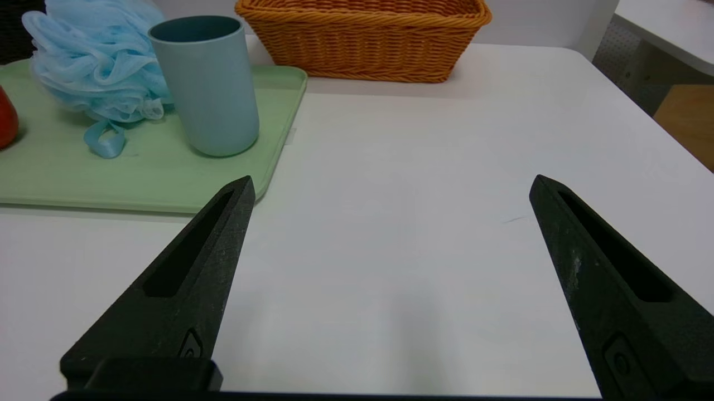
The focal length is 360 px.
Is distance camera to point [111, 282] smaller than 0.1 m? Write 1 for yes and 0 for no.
0
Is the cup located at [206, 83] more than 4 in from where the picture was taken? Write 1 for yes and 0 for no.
1
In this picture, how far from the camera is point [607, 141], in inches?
The depth is 14.4 in.
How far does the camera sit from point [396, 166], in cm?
Around 32.7 cm.
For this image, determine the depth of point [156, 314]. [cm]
Its depth is about 6.8 cm.
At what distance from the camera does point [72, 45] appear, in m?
0.306 m, roughly.
